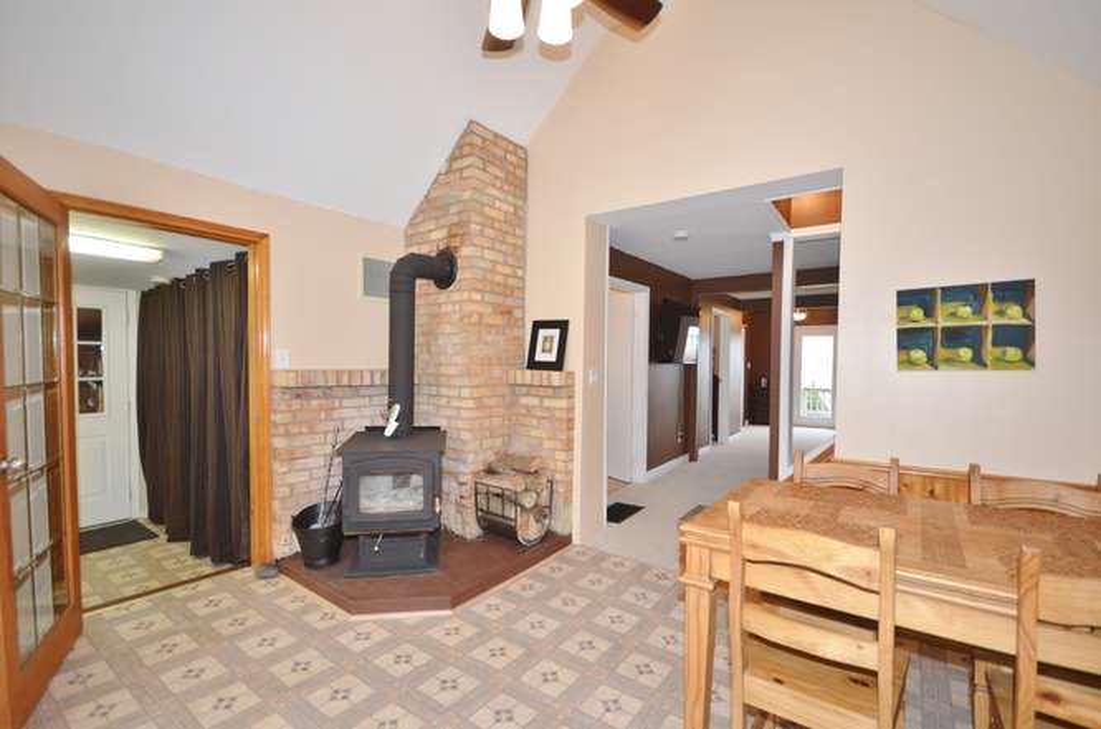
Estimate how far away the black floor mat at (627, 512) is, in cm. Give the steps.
Edge pixels: (606, 508), (643, 508)
Physical span ≈ 32.7 cm
Span in pixels = 643 - 606 = 37 px
Focal length ≈ 470 px
Depth = focal length · physical span / span in pixels = 470 · 32.7 / 37 = 415.4 cm
